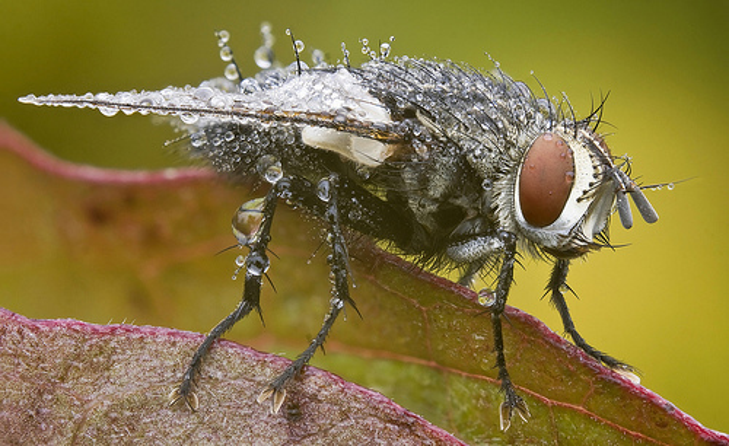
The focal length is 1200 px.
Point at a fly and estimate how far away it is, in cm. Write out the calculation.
Position in the image: (397, 175)
Opposite edges: (21, 101), (655, 219)
Apparent size = √((655 − 21)² + (219 − 101)²) = 645 px
Real size ≈ 1.1 cm
Depth = focal length × real size ÷ apparent size = 1200 × 1.1 ÷ 645 = 2.0 cm
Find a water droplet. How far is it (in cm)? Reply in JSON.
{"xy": [248, 222], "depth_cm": 1.9}
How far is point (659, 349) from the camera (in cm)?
2.3
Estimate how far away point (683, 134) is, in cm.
2.5
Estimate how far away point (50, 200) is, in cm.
1.7
